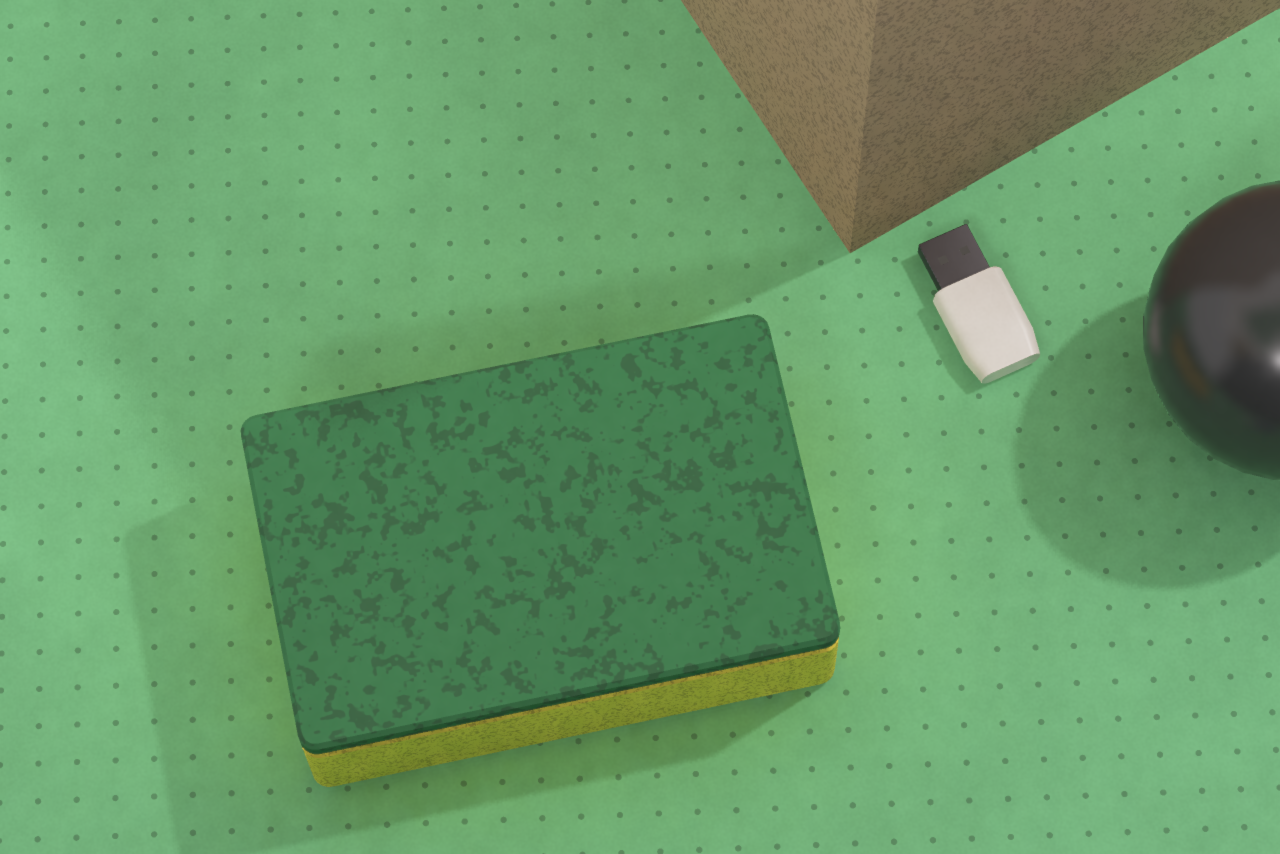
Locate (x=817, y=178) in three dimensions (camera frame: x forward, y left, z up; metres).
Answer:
(0.848, -0.039, 0.055)

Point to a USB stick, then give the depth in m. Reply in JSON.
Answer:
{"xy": [978, 306], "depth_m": 0.844}

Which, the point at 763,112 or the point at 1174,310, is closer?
the point at 1174,310

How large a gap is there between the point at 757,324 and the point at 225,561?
0.127m

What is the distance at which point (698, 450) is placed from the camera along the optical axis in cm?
80.5

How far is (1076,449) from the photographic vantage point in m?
0.841

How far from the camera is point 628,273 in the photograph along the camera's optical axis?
855 mm

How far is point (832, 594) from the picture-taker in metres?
0.795

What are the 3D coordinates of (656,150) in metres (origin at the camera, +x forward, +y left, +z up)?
(0.865, -0.004, 0.062)

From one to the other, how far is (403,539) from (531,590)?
0.029m

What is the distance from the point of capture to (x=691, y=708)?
0.818 m

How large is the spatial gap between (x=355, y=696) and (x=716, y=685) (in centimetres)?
7.6

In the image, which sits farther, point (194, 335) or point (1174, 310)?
point (194, 335)

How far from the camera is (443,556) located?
2.617 ft

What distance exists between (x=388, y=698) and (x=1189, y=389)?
0.583 ft

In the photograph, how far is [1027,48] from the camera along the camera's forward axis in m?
0.803

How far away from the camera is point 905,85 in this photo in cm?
78.2
